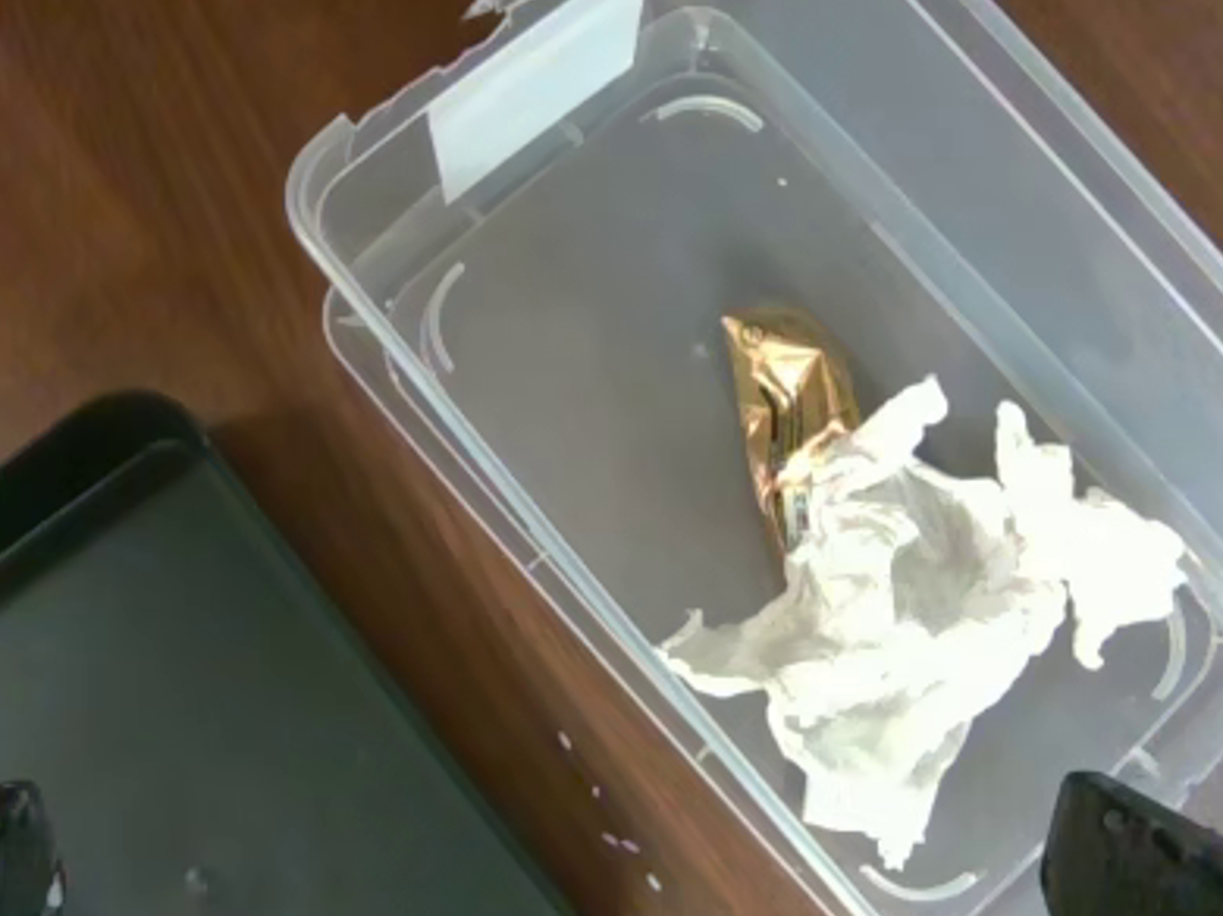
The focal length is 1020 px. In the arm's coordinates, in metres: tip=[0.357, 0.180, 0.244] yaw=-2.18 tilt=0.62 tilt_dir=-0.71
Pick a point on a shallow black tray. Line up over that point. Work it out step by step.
Shallow black tray: at (89, 641)
Where the gripper would land: (505, 689)
Offset right in the picture ≈ -0.138 m
Offset up in the picture ≈ 0.015 m
Picture right, in the arm's axes = (cos(yaw), sin(yaw)) = (cos(-2.18), sin(-2.18)) = (-0.572, -0.820)
Picture up, in the arm's axes = (-sin(yaw), cos(yaw)) = (0.820, -0.572)
Move = offset right × picture right + offset up × picture up = -0.138 × (-0.572, -0.820) + 0.015 × (0.820, -0.572) = (0.091, 0.105) m
New position = tip + move = (0.357, 0.180) + (0.091, 0.105) = (0.448, 0.285) m
Distance to move = √(0.091² + 0.105²) = 0.139 m
Already lined up (within 0.02 m)? 0.139 ≥ 0.02, so no
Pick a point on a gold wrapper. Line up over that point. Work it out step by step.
Gold wrapper: at (791, 378)
Where the gripper would land: (505, 689)
Offset right in the picture ≈ 0.091 m
Offset up in the picture ≈ 0.102 m
Picture right, in the arm's axes = (cos(yaw), sin(yaw)) = (cos(-2.18), sin(-2.18)) = (-0.572, -0.820)
Picture up, in the arm's axes = (-sin(yaw), cos(yaw)) = (0.820, -0.572)
Move = offset right × picture right + offset up × picture up = 0.091 × (-0.572, -0.820) + 0.102 × (0.820, -0.572) = (0.032, -0.133) m
New position = tip + move = (0.357, 0.180) + (0.032, -0.133) = (0.389, 0.047) m
Distance to move = √(0.032² + (-0.133)²) = 0.137 m
Already lined up (within 0.02 m)? 0.137 ≥ 0.02, so no
